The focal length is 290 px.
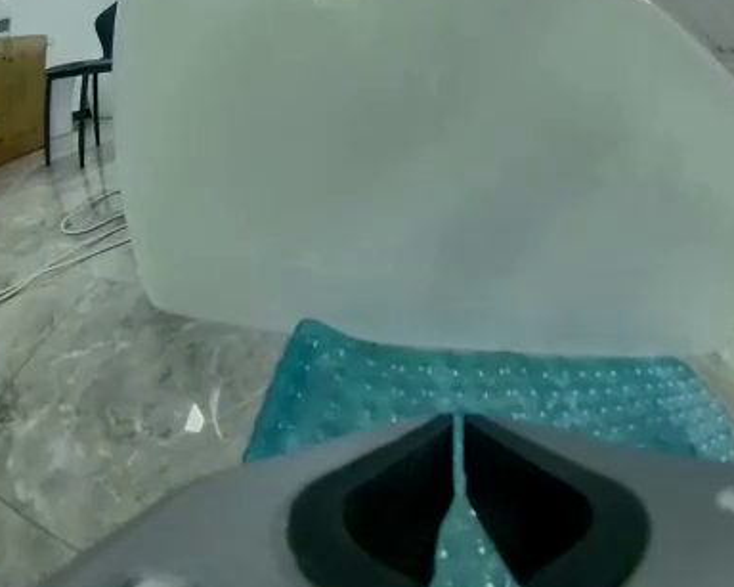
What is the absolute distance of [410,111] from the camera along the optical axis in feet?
0.819

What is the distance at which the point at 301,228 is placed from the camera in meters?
0.334

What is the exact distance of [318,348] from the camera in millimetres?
424

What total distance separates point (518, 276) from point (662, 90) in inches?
12.01

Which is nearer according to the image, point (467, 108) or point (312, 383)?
point (467, 108)

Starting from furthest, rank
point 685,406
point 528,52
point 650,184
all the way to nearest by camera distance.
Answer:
point 685,406
point 650,184
point 528,52

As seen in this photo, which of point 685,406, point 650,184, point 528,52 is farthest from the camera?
point 685,406

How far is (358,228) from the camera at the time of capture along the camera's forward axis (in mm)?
329

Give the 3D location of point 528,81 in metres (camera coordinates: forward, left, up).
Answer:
(0.213, -0.149, 0.213)

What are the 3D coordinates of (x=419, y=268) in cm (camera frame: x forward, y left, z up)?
(35.2, -6.4, 3.1)

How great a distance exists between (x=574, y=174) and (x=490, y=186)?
106mm

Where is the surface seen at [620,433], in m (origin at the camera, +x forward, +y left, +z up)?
(0.321, -0.384, -0.234)

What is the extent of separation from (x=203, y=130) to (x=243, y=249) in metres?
0.143

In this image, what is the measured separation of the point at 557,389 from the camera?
1.284ft

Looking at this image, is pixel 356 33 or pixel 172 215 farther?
pixel 172 215

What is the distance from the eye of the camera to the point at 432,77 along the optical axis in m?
0.228

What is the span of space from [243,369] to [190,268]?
0.156m

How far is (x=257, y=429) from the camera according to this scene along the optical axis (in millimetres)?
341

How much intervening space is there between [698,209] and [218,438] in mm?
743

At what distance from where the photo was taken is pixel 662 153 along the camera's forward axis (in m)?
0.219

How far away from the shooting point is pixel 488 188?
284mm

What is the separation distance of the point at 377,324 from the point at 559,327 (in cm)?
29.4
